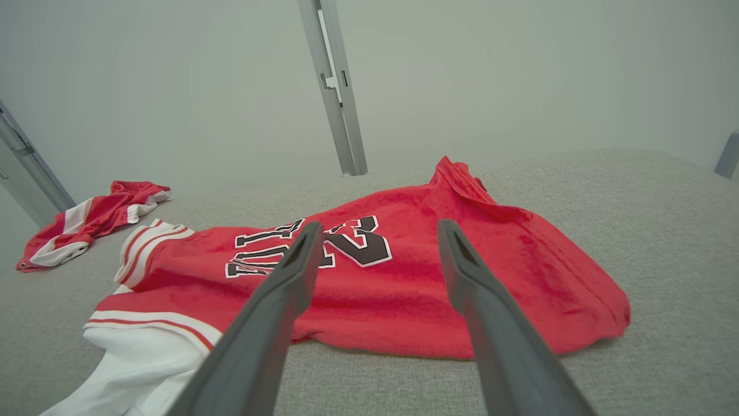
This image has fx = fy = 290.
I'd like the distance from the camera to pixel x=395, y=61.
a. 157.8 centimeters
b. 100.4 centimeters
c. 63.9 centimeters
c. 63.9 centimeters
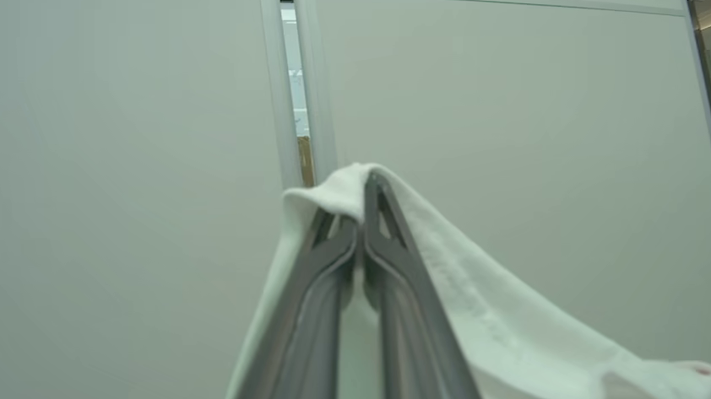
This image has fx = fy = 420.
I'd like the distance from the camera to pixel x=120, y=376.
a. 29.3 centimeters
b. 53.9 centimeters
b. 53.9 centimeters
